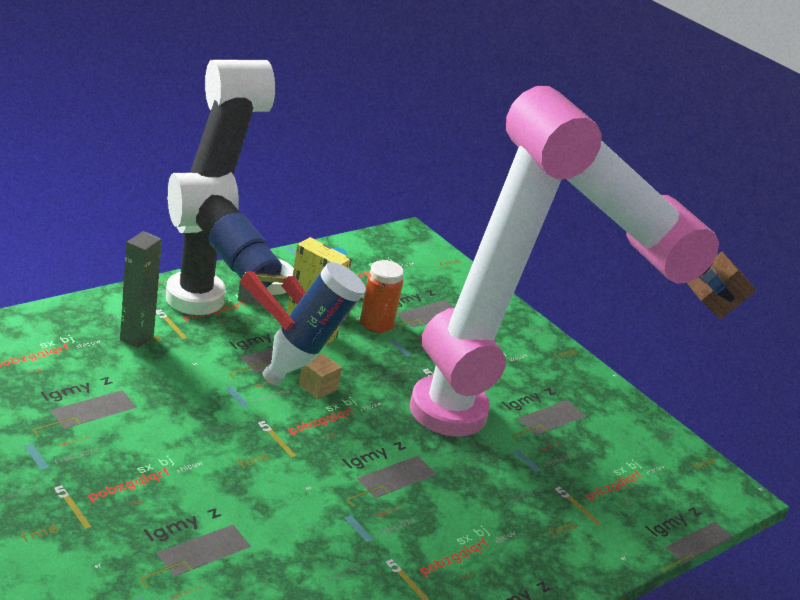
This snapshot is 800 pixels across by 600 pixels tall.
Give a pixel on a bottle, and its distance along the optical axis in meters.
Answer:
(314, 320), 1.664 meters

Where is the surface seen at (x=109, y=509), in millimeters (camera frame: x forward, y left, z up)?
(1732, 418, -301)

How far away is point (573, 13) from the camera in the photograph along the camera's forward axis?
21.123 ft

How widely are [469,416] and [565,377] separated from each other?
0.288 metres

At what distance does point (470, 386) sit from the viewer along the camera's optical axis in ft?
6.468

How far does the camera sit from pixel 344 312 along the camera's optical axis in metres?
1.668

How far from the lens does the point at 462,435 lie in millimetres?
2014

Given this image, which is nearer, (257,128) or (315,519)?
(315,519)

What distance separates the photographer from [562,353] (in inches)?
90.08

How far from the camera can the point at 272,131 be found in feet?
14.975

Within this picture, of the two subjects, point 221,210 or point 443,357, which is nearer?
point 221,210

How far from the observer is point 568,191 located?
4.584 meters

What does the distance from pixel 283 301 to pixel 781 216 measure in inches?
119.17

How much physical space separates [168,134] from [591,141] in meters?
2.864

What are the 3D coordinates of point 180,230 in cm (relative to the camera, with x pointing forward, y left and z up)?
(210.6, 38.4, 12.1)

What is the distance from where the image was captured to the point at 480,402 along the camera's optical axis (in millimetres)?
2050

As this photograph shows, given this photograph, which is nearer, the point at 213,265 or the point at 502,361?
the point at 502,361

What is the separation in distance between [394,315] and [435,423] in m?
0.293
